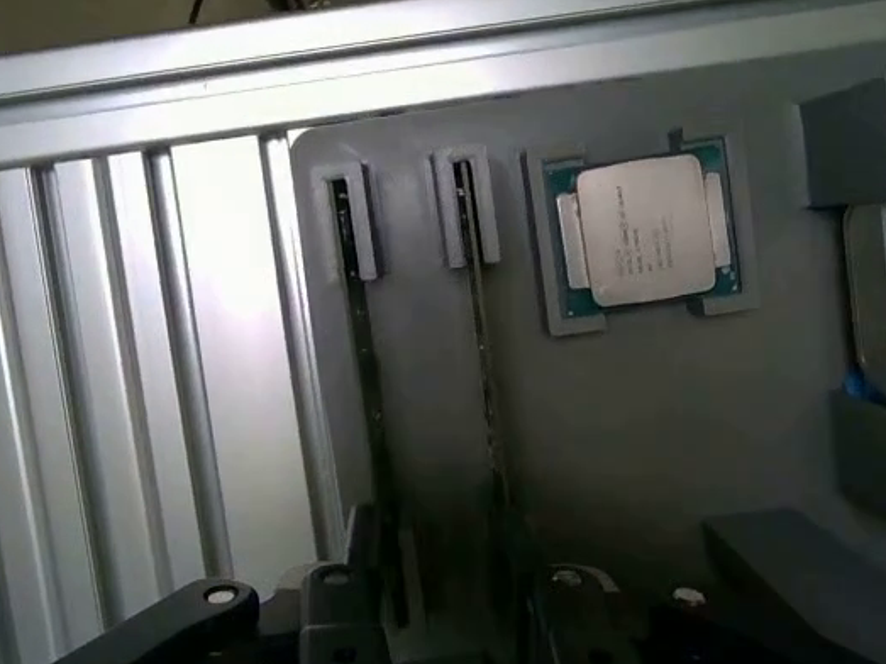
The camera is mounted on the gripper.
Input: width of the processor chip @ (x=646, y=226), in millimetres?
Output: 38 millimetres
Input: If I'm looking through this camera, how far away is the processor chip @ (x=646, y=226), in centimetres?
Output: 19.8 centimetres
